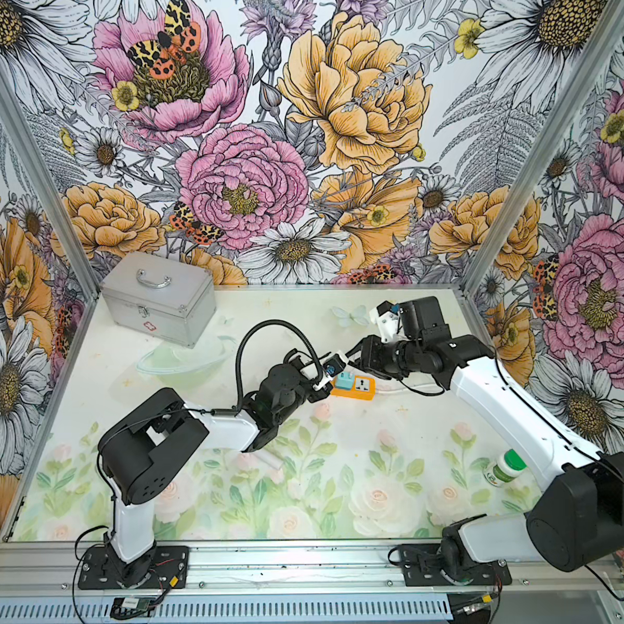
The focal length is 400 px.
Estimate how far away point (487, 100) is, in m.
0.861
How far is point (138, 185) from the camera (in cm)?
100.7
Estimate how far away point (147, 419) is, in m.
0.510
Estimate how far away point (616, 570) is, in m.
0.759
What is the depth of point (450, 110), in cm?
87.5
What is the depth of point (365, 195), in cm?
103.4
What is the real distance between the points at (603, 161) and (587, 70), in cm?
18.8
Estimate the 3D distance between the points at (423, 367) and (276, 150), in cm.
62.0
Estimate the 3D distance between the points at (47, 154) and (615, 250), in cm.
123.4
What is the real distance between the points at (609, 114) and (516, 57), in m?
0.210
